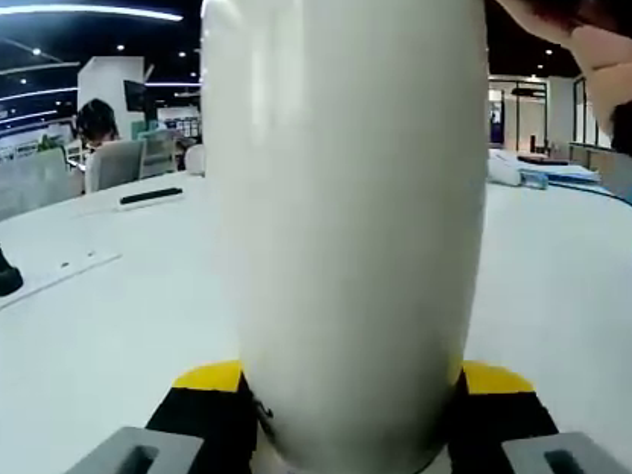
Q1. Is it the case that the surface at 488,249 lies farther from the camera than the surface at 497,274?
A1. yes

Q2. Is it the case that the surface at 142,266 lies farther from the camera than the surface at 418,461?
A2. yes

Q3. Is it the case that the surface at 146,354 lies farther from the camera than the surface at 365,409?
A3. yes

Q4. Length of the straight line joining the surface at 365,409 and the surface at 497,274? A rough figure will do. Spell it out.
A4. one hundred seventy-eight millimetres

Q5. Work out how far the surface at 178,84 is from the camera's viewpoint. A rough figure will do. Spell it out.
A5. four thousand seven hundred millimetres

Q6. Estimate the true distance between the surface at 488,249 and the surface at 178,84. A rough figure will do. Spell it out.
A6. five thousand seven hundred thirty-seven millimetres

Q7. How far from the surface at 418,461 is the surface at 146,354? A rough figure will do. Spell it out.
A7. one hundred thirty-eight millimetres

